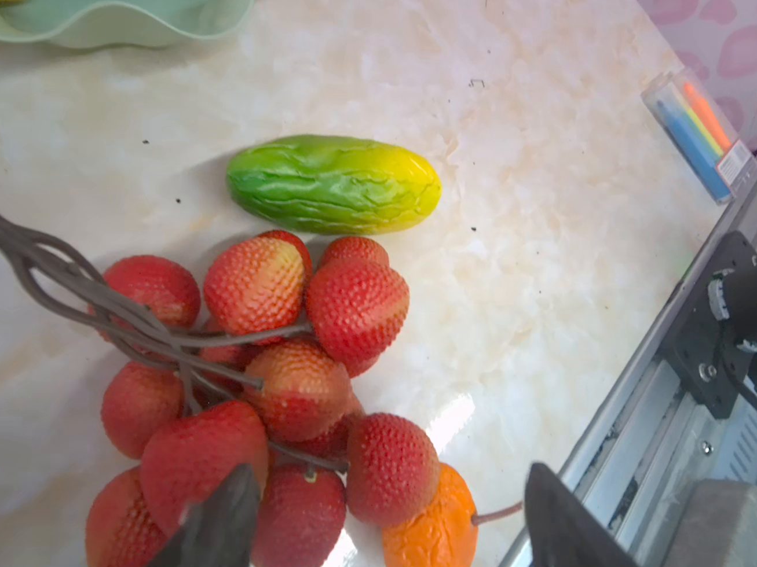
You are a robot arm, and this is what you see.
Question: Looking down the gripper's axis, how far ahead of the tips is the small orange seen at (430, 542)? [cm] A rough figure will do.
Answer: 3 centimetres

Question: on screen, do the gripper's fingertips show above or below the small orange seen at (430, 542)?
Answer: Above

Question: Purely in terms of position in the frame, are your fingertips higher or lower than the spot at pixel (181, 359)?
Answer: Lower

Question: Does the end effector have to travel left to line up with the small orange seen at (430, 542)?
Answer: No

